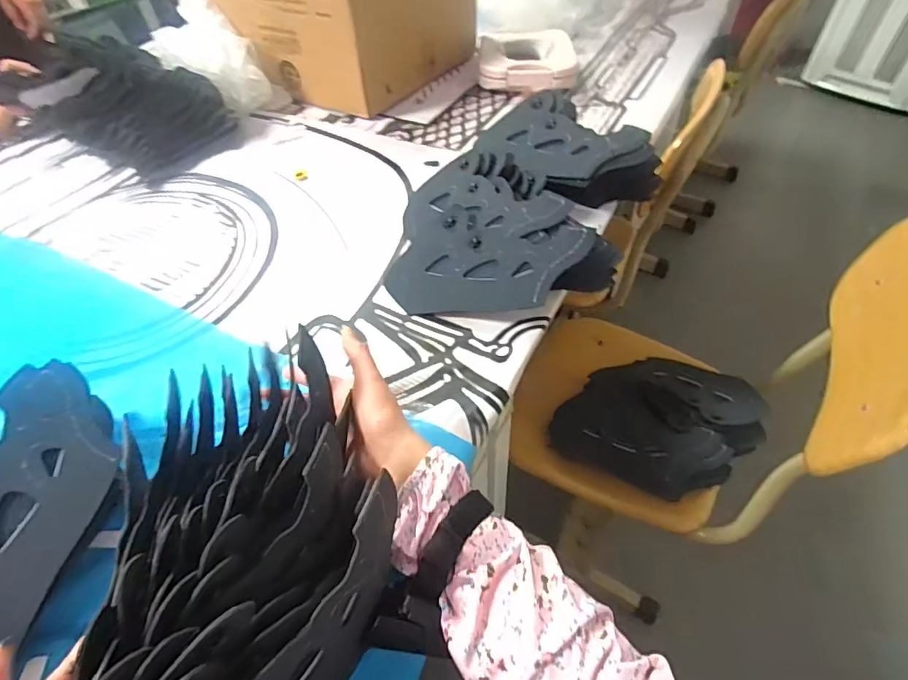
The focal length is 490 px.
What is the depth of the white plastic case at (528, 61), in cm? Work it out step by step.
Edges: (478, 67), (578, 60)
Real size ≈ 17.0 cm
Apparent size = √((578 − 478)² + (67 − 60)²) = 100 px
Depth = focal length × real size ÷ apparent size = 490 × 17.0 ÷ 100 = 83.3 cm
